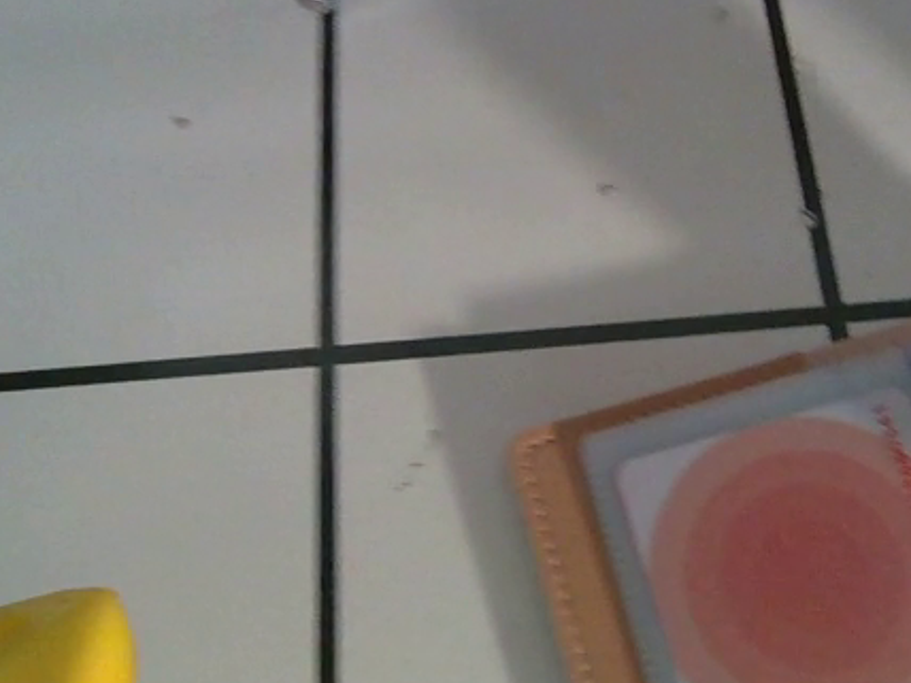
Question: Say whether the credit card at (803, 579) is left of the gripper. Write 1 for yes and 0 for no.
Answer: 0

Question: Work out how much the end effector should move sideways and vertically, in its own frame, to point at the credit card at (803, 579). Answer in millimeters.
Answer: 44 to the right, 28 down

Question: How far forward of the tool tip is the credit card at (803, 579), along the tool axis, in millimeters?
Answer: 39

